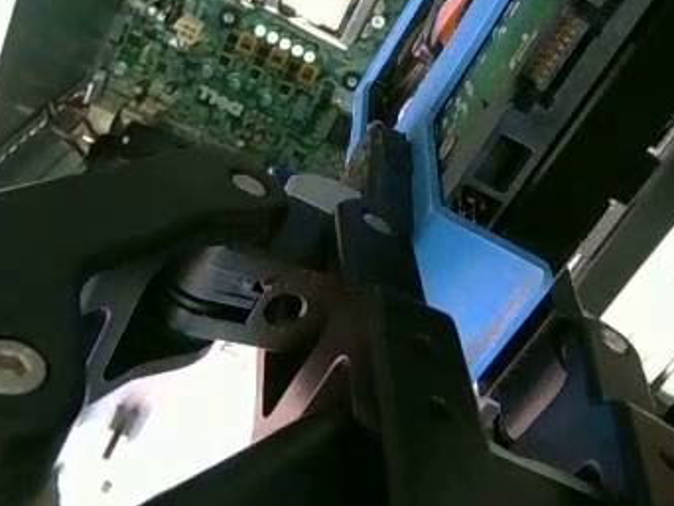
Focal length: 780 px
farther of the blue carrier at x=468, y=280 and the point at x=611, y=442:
the blue carrier at x=468, y=280
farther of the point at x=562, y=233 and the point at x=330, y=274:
the point at x=562, y=233
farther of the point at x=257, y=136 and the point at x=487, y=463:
the point at x=257, y=136
